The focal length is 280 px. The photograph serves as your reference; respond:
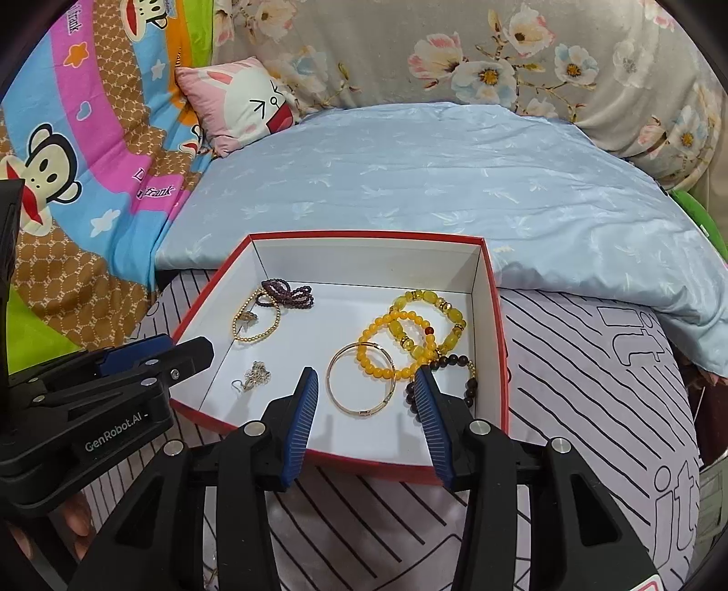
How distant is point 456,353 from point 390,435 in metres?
0.09

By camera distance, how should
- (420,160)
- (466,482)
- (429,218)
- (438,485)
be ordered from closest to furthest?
(466,482) < (438,485) < (429,218) < (420,160)

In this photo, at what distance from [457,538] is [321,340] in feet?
0.64

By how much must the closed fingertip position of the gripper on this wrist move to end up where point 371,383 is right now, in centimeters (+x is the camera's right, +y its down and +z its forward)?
(0.4, 2.3, 8.4)

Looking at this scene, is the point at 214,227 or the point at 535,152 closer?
the point at 214,227

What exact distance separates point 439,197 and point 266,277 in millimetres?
237

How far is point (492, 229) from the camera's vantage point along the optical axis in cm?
27.6

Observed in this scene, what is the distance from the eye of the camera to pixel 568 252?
0.25 metres

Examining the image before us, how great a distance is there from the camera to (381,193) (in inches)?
14.00

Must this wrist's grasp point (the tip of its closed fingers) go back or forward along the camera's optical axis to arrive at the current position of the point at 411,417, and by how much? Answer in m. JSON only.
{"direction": "forward", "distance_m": 0.061}

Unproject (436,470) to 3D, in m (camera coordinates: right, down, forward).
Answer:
(0.022, 0.052, 0.077)

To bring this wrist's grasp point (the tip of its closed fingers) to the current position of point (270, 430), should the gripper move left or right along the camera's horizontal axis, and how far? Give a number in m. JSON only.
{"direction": "left", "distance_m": 0.030}

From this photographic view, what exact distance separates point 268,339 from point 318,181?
0.892 ft

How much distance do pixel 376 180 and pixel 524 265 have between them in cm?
25.0

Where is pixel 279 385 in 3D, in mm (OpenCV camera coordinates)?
(-71, 66, 219)

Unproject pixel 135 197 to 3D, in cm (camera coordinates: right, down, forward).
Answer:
(-43.7, -20.7, 37.3)

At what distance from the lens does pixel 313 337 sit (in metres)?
0.25

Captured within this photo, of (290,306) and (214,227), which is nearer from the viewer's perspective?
(290,306)

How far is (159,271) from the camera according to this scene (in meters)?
0.34

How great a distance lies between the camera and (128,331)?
30.7 centimetres

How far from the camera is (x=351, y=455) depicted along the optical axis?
0.575ft

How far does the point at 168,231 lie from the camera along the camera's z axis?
0.37 meters

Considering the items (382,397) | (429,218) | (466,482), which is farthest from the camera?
(429,218)

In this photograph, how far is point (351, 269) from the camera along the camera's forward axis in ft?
0.90

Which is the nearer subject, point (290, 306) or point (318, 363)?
point (318, 363)

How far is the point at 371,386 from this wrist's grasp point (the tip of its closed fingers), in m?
0.09

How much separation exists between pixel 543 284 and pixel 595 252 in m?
0.10
